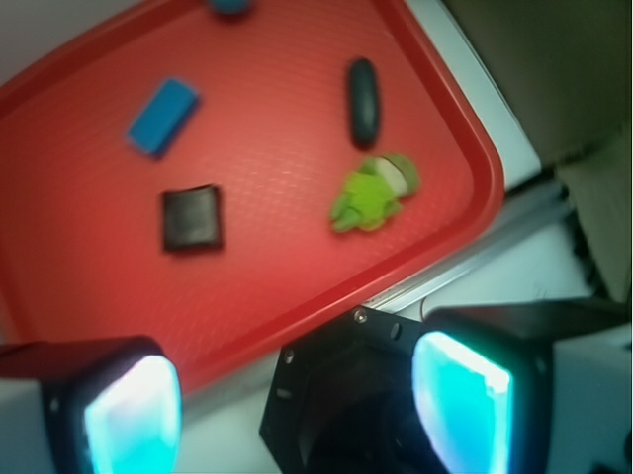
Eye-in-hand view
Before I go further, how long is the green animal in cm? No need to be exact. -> ~7 centimeters
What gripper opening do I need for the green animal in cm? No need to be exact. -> ~4 centimeters
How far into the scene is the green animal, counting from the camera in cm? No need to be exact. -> ~23 centimeters
